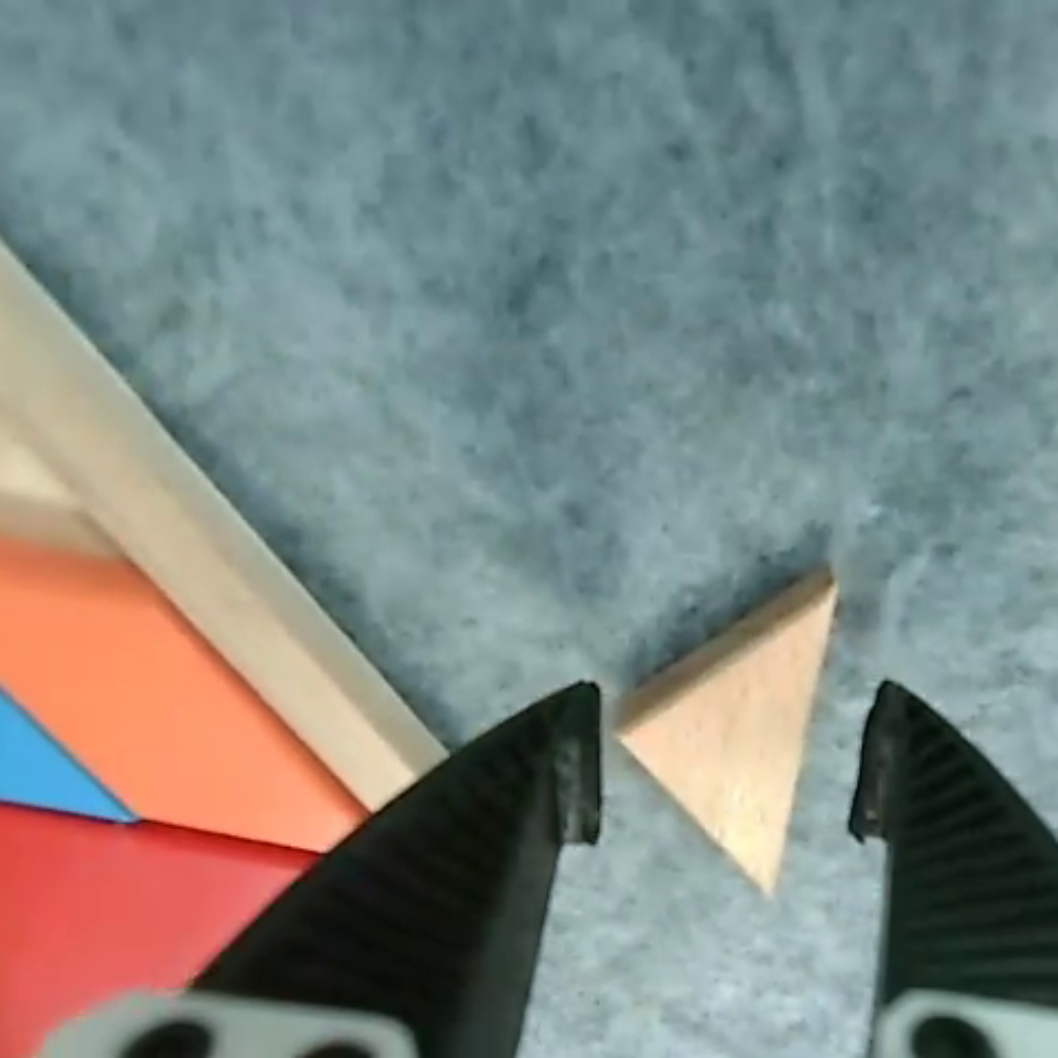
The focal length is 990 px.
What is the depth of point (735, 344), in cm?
11.5
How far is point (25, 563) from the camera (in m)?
0.120
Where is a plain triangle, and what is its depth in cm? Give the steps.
Position in the image: (746, 728)
Edges: (627, 695), (806, 733)
Span in pixels = √((806 - 627)² + (733 - 695)²) = 183 px
Physical span ≈ 2.4 cm
Depth = focal length · physical span / span in pixels = 990 · 2.4 / 183 = 13.0 cm
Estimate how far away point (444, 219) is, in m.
0.110
